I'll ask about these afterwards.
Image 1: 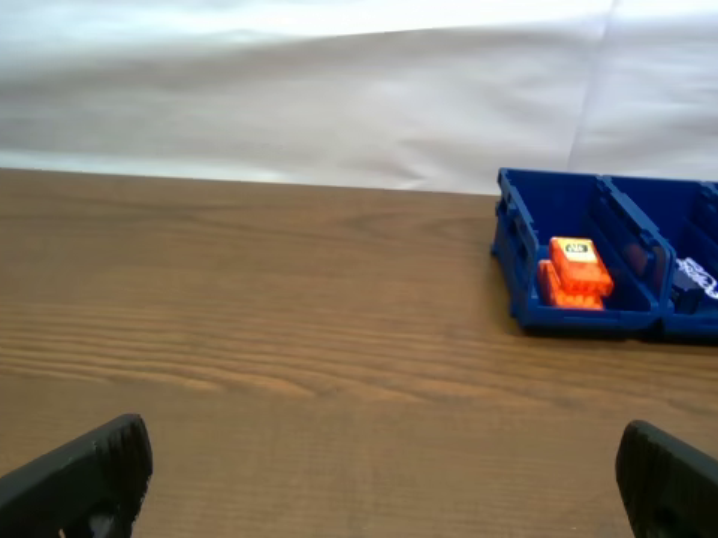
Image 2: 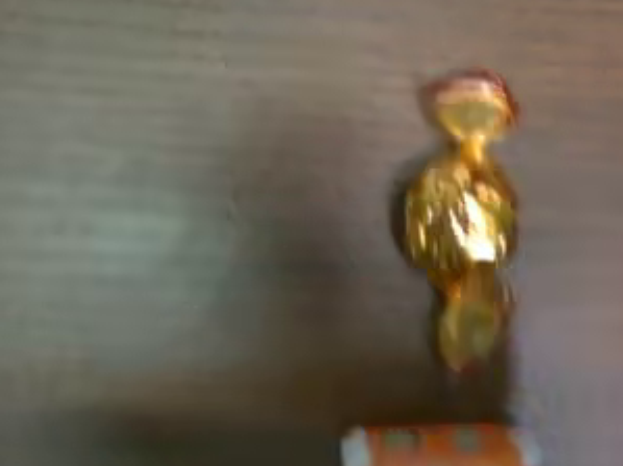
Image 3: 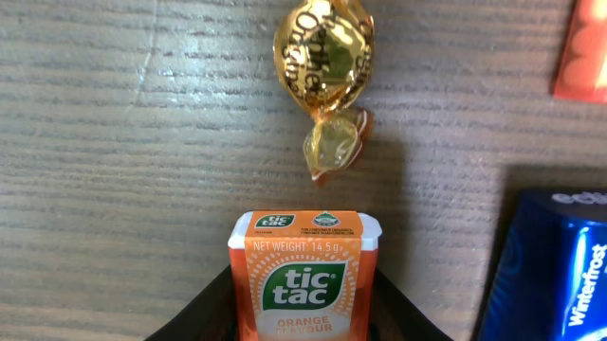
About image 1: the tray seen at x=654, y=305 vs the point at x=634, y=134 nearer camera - The tray seen at x=654, y=305
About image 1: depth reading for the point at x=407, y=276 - 17.8 inches
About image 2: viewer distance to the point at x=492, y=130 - 5.3 inches
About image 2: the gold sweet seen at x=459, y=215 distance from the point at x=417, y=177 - 0.5 inches
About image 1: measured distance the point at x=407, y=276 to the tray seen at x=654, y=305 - 8.0 inches
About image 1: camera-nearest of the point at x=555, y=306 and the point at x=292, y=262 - The point at x=555, y=306
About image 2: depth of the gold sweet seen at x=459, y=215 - 5.0 inches
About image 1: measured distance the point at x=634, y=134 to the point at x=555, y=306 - 12.8 inches
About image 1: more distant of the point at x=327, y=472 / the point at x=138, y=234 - The point at x=138, y=234
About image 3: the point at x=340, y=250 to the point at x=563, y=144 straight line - 3.0 inches
